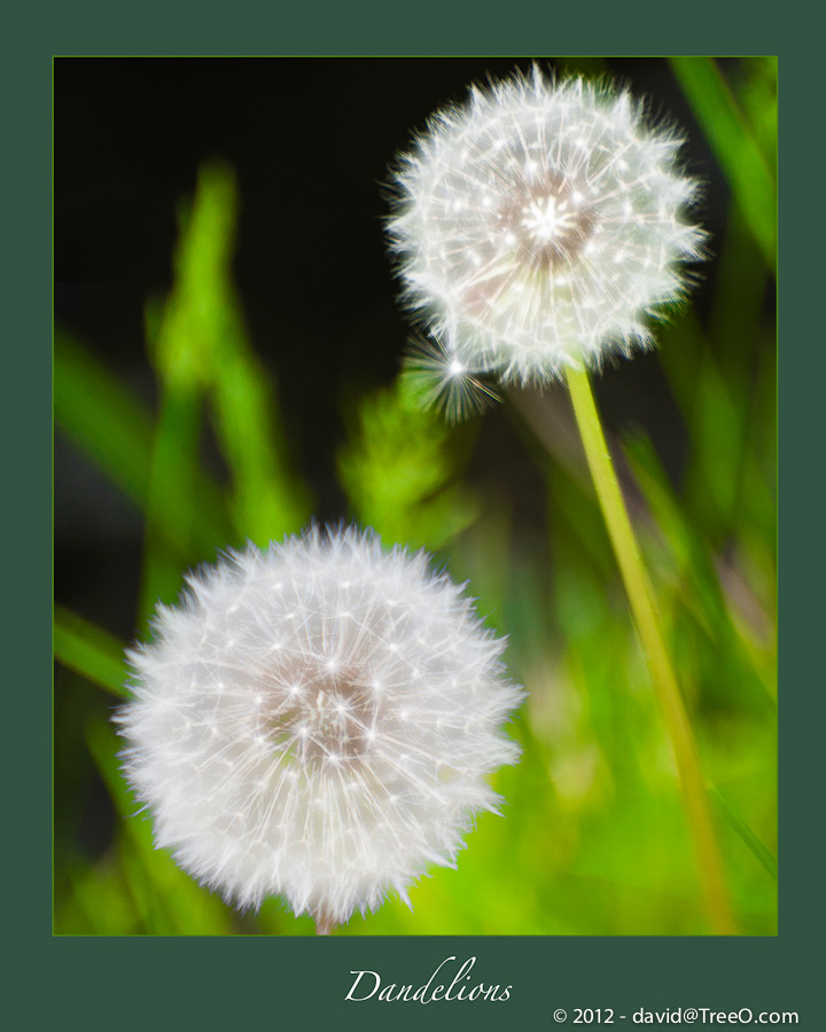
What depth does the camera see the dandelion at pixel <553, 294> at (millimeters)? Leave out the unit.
164
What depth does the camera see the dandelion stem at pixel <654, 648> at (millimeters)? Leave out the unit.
168
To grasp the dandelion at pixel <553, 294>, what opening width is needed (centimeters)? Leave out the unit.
3.7
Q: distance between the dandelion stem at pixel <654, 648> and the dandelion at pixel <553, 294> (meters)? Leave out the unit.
0.049
